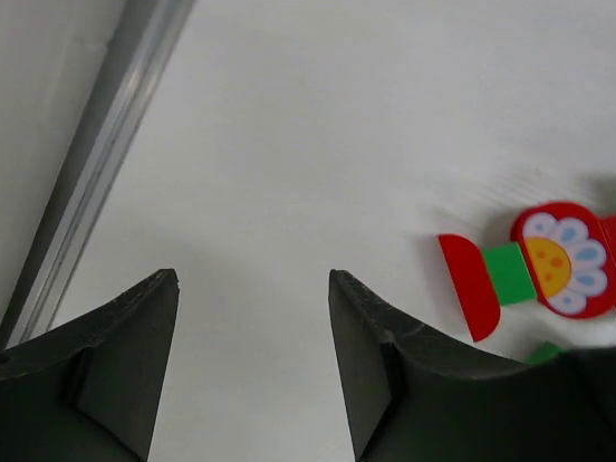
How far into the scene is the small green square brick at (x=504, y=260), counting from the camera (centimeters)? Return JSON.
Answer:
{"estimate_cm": 23}
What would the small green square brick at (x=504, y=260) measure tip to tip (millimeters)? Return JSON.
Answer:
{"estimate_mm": 31}
